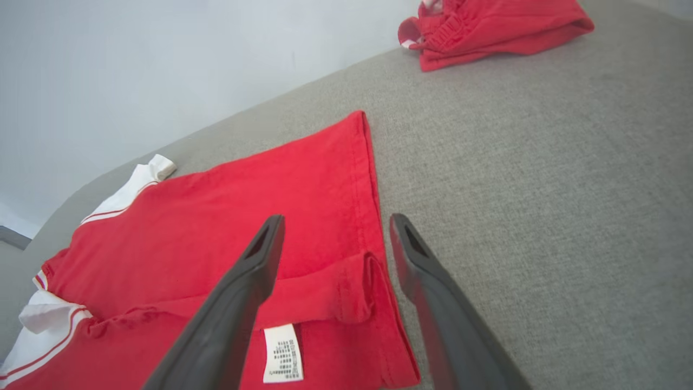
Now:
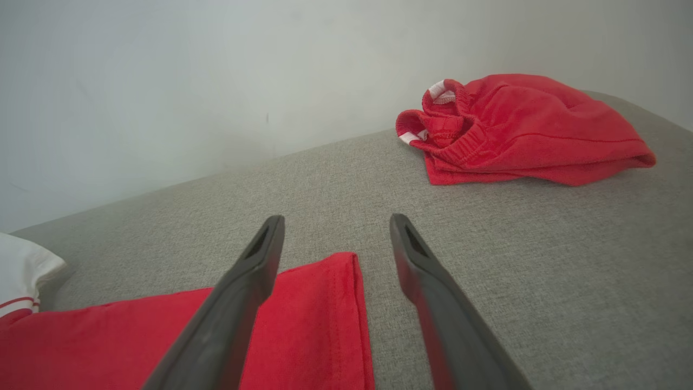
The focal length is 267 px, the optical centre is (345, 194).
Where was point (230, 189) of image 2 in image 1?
[275, 103]
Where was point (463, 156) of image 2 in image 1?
[442, 41]
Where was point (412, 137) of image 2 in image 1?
[411, 42]
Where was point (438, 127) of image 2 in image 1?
[426, 25]
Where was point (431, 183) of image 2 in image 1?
[423, 71]
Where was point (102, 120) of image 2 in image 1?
[166, 75]
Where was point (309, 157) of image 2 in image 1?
[332, 74]
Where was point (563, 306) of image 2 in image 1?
[499, 120]
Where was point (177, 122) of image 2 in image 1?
[224, 70]
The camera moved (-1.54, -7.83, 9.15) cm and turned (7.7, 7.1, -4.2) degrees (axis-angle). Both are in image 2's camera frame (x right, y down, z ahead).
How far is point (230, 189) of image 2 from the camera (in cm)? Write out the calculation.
In image 1: (275, 103)
Lens distortion: small
With the camera's turn undone = (275, 103) rotated by (-7.7, -7.1, 4.2) degrees = (247, 133)
Shift in y = 133 - 189 = -56 px
Pixels from centre = 133 - 194 = -61 px
Depth = (focal length × move down - pixels from centre × move ahead) / shift = (267 × (-7.83) - (-61) × 9.15) / (-56) = (-2090.61 - (-558.15)) / (-56) = -1532.46 / (-56) = 27.4 cm
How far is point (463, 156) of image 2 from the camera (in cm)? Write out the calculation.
In image 1: (442, 41)
Lens distortion: small
With the camera's turn undone = (442, 41) rotated by (-7.7, -7.1, 4.2) degrees = (410, 95)
Shift in y = 95 - 156 = -61 px
Pixels from centre = 95 - 194 = -99 px
Depth = (focal length × move down - pixels from centre × move ahead) / shift = (267 × (-7.83) - (-99) × 9.15) / (-61) = (-2090.61 - (-905.85)) / (-61) = -1184.76 / (-61) = 19.4 cm
